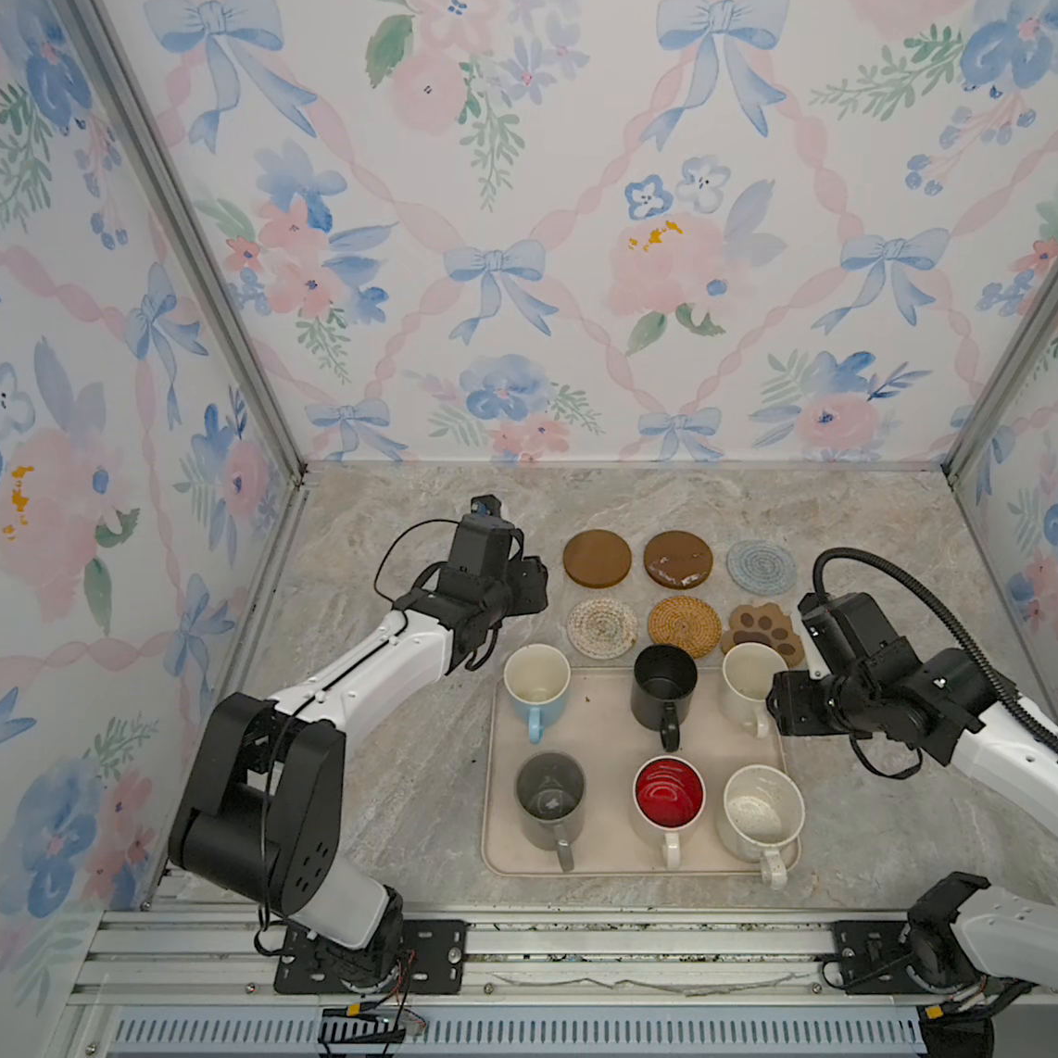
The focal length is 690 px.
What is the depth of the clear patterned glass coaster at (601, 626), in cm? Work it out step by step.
Endpoints: (567, 626), (635, 626)
Actual size ≈ 9.9 cm
Size in the image = 635 - 567 = 68 px
Distance from the camera = focal length × actual size / size in the image = 690 × 9.9 / 68 = 100.5 cm
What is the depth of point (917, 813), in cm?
85.4
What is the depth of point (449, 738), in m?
0.918
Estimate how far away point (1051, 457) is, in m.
1.024
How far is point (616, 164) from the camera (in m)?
0.880
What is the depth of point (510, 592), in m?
0.791
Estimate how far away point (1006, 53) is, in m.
0.785
